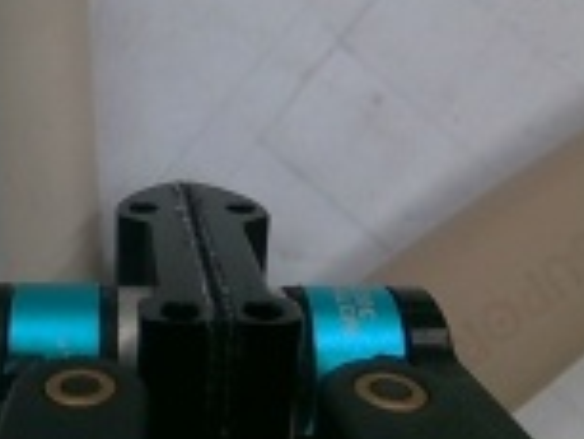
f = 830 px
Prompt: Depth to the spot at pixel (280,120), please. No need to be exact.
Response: 0.12m.

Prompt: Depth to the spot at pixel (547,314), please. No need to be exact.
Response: 0.11m.

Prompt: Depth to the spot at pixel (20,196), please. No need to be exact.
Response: 0.10m.

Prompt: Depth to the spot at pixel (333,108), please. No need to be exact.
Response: 0.12m.

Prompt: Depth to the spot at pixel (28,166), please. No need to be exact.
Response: 0.10m.

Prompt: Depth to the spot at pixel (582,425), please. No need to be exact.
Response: 0.13m.

